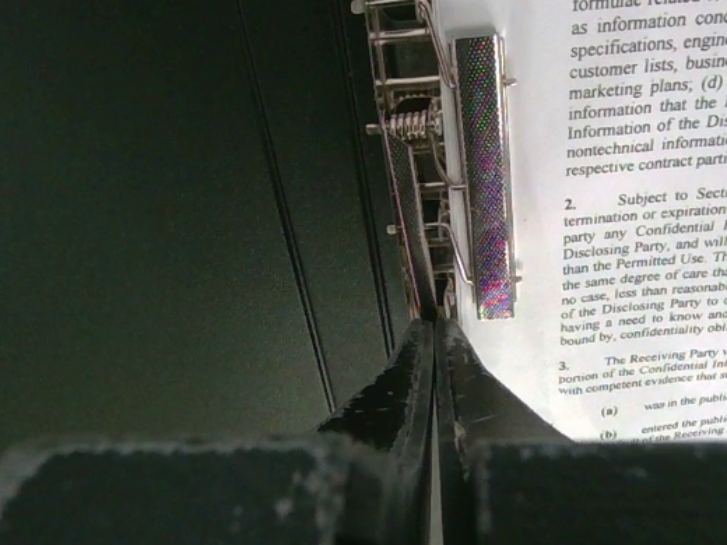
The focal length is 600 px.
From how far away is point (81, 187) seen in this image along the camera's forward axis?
147 mm

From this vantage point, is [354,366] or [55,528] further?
[354,366]

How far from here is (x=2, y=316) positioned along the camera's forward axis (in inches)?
6.68

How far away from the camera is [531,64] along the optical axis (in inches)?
4.63

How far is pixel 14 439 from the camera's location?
0.642 ft

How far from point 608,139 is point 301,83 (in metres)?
0.067

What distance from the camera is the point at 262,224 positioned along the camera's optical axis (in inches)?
5.78

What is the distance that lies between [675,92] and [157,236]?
0.123 m

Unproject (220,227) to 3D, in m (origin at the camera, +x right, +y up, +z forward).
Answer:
(-0.034, 0.011, 0.148)

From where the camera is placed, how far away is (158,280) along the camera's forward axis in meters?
0.159

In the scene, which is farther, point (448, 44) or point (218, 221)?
point (218, 221)

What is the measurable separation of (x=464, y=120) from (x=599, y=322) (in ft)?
0.212

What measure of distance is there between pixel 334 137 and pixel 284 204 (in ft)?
0.070

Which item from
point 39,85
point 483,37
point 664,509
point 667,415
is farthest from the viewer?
point 667,415

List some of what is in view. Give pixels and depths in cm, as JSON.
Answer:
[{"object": "raised metal clip", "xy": [463, 164], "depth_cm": 12.8}]

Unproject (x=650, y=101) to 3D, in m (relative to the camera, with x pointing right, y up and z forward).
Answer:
(0.060, 0.036, 0.119)

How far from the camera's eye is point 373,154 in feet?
0.441

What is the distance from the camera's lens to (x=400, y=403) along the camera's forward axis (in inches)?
3.59
